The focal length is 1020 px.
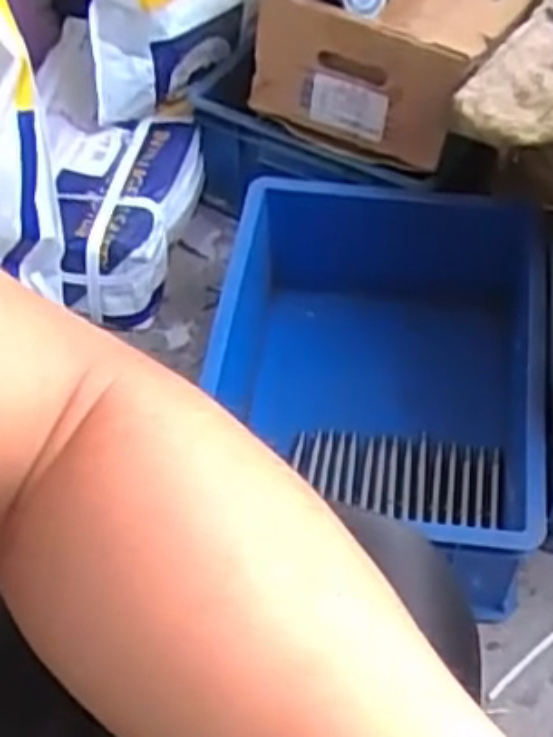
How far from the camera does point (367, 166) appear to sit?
1.041 metres

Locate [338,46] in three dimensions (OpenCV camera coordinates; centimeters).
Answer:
(6.0, -30.4, 97.9)

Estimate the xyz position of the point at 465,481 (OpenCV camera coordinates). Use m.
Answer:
(0.185, 0.111, 0.979)

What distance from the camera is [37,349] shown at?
1.136 ft

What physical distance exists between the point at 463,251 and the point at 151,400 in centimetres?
70.0

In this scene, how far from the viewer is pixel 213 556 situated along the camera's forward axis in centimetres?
31.1

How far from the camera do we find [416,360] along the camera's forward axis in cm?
103.5

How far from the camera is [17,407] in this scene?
334 mm

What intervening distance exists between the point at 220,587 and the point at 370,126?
30.64 inches

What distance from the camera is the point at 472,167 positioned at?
0.988 m

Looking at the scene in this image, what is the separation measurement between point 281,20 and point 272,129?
117 millimetres

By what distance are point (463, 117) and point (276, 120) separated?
0.768 ft

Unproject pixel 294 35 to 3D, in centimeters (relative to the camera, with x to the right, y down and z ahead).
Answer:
(1.9, -31.7, 99.2)

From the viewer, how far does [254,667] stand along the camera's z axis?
0.292 m

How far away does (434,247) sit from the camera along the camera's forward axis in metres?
1.015

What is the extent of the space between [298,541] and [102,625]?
0.068 metres

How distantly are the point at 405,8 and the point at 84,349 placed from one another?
0.739m

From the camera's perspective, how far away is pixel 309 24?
3.218ft
